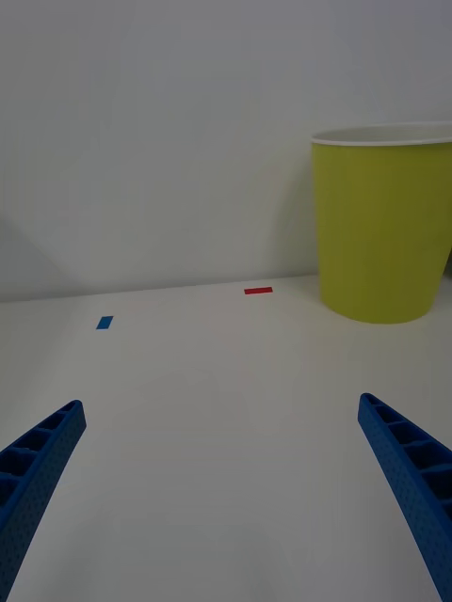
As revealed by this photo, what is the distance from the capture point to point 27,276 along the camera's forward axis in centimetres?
64.4

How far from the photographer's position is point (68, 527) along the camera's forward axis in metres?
0.275

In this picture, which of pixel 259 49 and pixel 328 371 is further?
pixel 259 49

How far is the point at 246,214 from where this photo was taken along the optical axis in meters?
0.605

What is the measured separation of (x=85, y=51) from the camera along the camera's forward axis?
1.615ft

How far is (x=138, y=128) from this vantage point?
0.537m

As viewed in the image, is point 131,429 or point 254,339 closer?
point 131,429

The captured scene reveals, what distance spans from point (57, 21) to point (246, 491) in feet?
1.957

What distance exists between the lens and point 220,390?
396 mm

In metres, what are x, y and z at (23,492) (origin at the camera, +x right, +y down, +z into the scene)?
(-0.058, 0.054, 0.105)

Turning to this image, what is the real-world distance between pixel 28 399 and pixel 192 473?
0.707 ft

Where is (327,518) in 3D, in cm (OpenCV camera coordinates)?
(7.4, 15.7, 26.6)

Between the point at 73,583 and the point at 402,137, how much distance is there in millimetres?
597

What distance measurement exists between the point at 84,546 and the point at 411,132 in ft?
1.924

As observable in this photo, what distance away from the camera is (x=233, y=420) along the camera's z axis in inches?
14.05

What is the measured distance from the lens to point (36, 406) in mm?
393

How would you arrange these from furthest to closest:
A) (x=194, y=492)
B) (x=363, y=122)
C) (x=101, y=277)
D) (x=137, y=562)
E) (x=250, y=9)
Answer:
(x=101, y=277)
(x=363, y=122)
(x=250, y=9)
(x=194, y=492)
(x=137, y=562)

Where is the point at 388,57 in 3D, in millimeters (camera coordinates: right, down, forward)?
(230, -345, 515)

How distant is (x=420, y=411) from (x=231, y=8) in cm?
53.4

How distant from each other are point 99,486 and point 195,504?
83 mm

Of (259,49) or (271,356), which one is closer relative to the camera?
(271,356)

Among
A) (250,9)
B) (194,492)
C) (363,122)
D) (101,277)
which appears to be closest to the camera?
(194,492)

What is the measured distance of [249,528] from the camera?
10.43 inches
